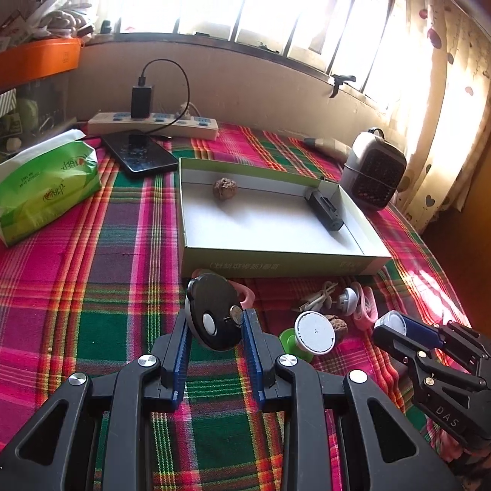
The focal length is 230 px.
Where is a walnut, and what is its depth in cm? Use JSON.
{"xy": [226, 188], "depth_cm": 24.9}
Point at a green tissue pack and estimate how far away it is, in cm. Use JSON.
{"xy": [32, 188], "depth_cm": 17.1}
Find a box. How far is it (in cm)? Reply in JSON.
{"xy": [265, 230], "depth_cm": 24.9}
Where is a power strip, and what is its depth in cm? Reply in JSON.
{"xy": [204, 128], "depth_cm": 38.4}
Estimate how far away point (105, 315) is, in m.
0.153
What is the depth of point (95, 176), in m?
0.220
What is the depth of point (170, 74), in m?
0.418
